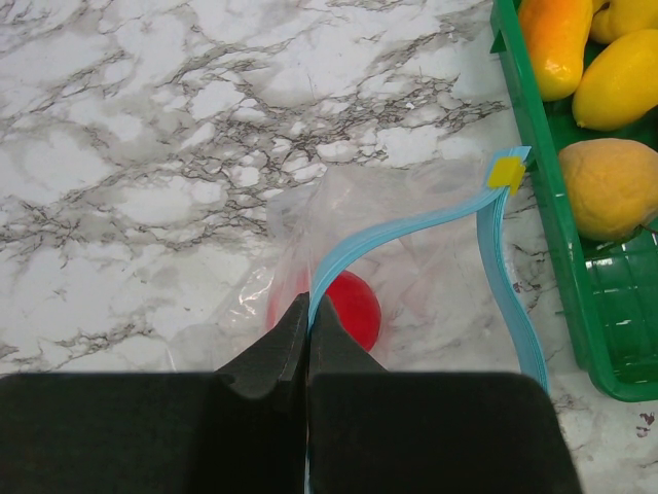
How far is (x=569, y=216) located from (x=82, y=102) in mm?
497

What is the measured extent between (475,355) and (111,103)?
453mm

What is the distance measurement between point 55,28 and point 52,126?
13.0cm

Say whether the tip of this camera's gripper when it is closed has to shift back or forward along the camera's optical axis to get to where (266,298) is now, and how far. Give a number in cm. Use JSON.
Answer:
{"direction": "forward", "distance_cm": 22.1}

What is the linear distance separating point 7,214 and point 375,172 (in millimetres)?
394

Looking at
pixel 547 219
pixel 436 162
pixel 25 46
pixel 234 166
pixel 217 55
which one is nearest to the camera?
pixel 547 219

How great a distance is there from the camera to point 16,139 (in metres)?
0.446

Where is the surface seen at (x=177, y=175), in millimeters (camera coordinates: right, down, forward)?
(-158, -78, 409)

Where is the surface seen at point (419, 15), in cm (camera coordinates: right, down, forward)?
(9.0, -24.3, 41.2)

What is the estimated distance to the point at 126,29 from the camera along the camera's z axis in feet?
1.506

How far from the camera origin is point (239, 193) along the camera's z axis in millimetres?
396

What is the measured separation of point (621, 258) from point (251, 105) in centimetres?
37.1

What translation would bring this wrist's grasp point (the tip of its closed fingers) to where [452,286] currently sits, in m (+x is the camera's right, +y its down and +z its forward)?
(0.112, 0.011, 0.202)

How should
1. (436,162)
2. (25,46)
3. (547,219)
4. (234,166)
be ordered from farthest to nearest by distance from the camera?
(25,46) > (234,166) > (436,162) > (547,219)

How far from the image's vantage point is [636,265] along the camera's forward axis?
0.332 metres

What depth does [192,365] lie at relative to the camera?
0.366m

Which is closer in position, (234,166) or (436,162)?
(436,162)

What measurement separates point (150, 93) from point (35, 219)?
18.1 centimetres

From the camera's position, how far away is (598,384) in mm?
267

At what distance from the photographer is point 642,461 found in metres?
0.305

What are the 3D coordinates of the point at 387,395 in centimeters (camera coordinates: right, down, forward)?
(0.4, 1.1, 3.2)

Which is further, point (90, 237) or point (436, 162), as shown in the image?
point (90, 237)

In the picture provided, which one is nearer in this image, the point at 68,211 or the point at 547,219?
the point at 547,219

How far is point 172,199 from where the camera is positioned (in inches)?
15.93

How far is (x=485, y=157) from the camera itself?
371 mm

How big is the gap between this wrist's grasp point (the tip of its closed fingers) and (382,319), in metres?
0.214

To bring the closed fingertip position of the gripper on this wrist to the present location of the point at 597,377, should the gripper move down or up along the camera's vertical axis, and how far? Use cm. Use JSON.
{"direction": "down", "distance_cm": 6.5}
